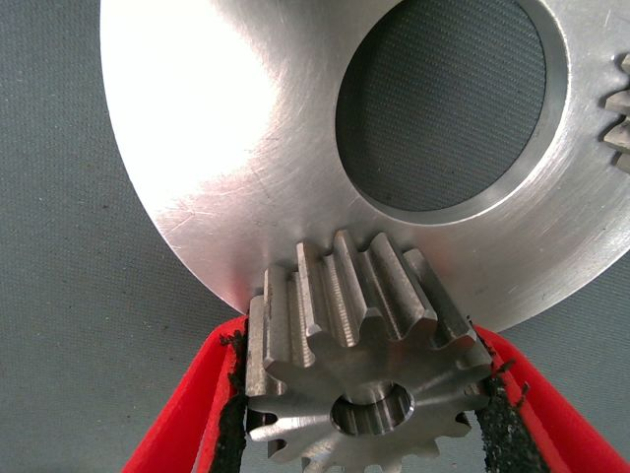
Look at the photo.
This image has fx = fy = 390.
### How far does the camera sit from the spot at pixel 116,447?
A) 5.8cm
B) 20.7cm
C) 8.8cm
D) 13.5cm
D

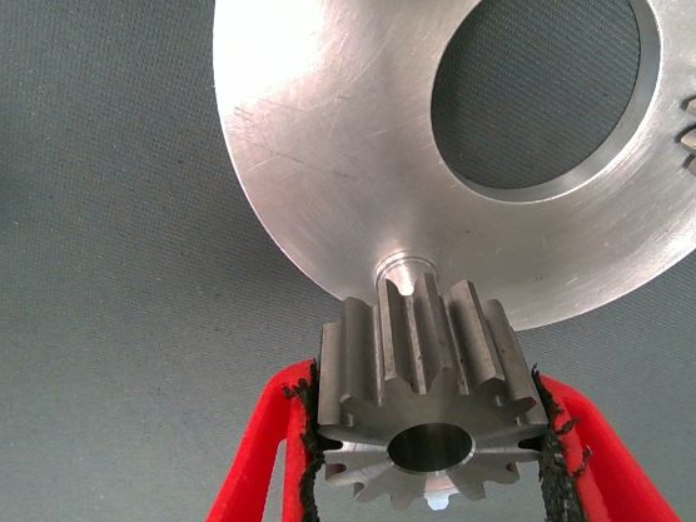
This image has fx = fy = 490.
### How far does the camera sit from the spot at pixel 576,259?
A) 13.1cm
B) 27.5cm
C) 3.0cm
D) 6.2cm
A

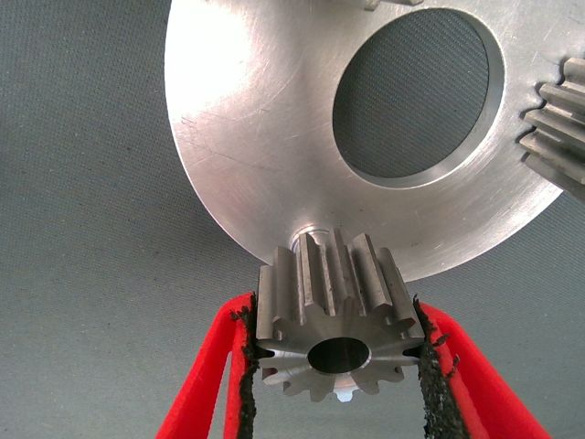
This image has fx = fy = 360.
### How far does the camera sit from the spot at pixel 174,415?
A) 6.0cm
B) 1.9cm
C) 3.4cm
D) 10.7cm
A

